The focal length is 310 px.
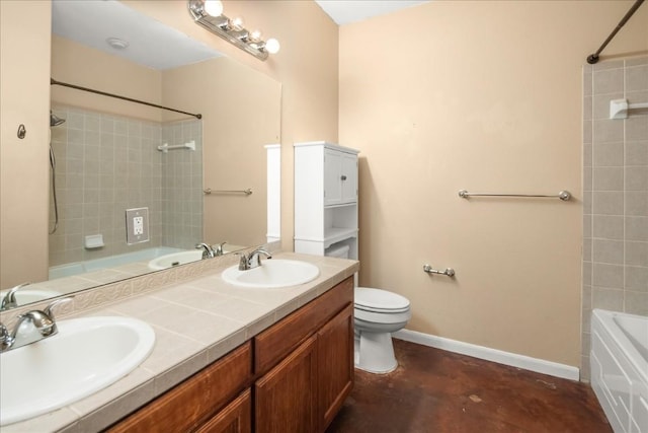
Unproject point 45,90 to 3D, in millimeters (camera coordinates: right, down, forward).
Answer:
(-873, -393, 975)

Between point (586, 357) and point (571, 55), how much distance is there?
1854 millimetres

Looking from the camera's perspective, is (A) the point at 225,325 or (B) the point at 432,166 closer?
(A) the point at 225,325

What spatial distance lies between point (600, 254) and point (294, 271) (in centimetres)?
183

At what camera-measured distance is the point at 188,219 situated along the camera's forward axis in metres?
1.46

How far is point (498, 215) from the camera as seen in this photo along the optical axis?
212 centimetres

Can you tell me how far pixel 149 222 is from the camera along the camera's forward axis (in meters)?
1.30

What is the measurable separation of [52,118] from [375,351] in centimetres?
203

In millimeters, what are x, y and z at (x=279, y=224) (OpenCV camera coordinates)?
(-290, 53, 2051)

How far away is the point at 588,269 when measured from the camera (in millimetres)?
1897

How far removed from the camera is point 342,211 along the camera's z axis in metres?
2.51

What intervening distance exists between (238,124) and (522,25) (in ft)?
6.27

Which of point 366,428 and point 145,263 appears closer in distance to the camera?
point 145,263

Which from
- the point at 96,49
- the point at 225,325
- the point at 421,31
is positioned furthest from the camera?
the point at 421,31

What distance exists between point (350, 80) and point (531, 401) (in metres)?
2.52

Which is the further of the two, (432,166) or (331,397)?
(432,166)

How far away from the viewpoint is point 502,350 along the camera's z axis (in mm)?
2154

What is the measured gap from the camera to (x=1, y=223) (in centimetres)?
89

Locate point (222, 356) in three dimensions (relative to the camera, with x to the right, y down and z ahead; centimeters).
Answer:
(-28, 39, 86)

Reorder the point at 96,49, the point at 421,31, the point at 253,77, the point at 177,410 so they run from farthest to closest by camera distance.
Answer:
the point at 421,31 > the point at 253,77 > the point at 96,49 > the point at 177,410

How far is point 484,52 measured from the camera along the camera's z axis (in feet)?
6.94

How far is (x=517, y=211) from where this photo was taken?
2.06 meters

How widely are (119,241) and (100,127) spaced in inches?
16.8
